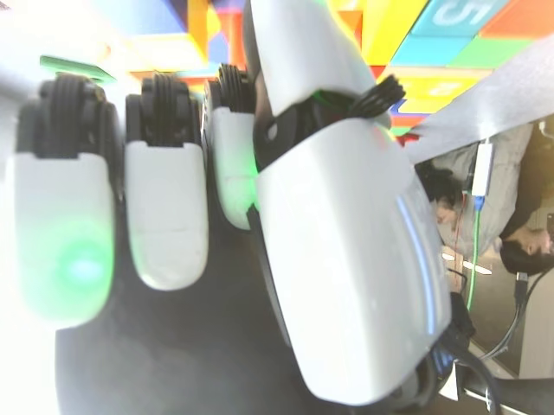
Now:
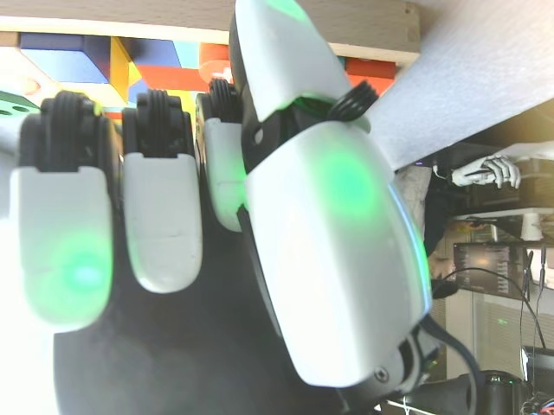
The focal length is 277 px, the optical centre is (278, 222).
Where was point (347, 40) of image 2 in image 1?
out of view
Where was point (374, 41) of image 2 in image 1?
out of view
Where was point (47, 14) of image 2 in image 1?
out of view
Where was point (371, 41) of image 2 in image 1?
out of view
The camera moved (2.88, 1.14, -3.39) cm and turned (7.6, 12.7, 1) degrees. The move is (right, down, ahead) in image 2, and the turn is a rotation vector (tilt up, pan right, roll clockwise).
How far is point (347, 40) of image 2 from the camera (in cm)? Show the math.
Match in image 1: out of view, so can't triangulate
Depth ≈ 13.3 cm
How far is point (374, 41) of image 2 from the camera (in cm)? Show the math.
Match in image 1: out of view, so can't triangulate
Depth ≈ 13.5 cm
